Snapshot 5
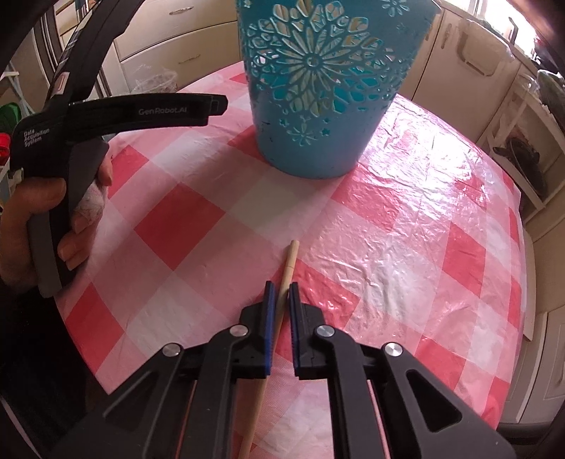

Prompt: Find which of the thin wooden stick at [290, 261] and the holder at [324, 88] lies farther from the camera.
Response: the thin wooden stick

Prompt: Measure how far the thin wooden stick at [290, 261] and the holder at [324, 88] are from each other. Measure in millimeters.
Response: 106 mm

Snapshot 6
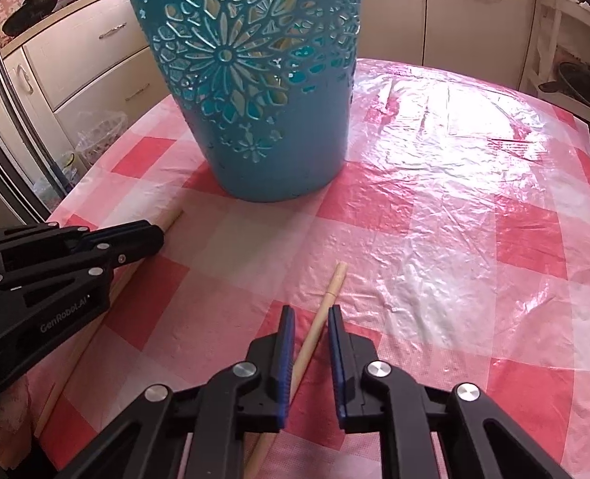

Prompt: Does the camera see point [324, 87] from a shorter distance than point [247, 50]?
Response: no

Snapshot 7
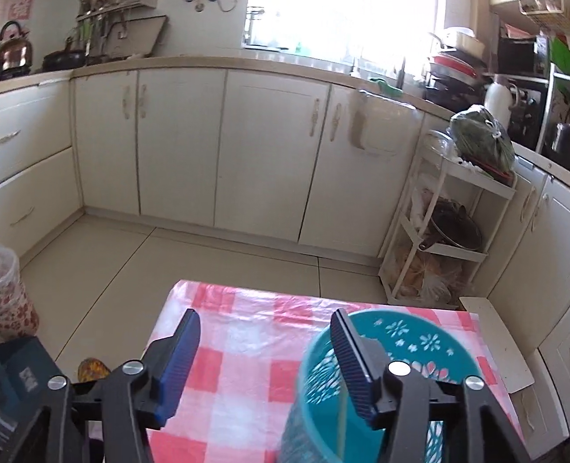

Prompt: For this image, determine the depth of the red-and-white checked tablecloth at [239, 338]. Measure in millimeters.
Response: 308 mm

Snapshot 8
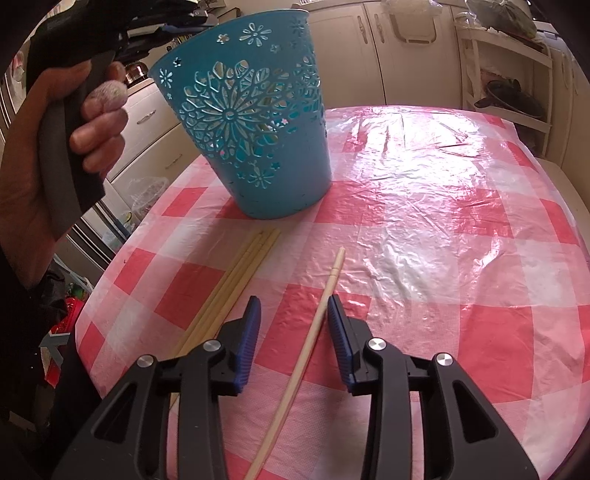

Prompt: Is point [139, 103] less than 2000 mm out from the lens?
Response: yes

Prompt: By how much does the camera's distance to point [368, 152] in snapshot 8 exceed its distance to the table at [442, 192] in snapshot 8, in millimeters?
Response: 66 mm

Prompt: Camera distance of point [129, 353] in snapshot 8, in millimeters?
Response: 139 mm

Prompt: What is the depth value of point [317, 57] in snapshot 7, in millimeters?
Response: 1265 mm

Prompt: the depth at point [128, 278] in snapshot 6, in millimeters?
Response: 159 mm

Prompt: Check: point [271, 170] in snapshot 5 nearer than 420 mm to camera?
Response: yes

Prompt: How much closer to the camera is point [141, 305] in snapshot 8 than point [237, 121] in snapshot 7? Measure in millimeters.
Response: 759 mm

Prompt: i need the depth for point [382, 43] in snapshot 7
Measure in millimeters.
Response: 1198 mm

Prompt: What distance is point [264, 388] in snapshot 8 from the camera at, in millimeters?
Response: 106 mm

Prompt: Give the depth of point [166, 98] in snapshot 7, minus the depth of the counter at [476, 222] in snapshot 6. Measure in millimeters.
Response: 734 mm

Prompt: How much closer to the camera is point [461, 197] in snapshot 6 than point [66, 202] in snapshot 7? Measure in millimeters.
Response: 839 mm

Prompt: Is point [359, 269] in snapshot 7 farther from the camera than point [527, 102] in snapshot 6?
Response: yes

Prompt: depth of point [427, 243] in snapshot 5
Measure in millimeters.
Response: 151 mm

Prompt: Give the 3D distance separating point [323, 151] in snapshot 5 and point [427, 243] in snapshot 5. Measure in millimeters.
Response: 112 mm

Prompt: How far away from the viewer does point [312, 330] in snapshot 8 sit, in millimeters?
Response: 122 mm

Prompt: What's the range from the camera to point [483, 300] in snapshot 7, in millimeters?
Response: 735 mm

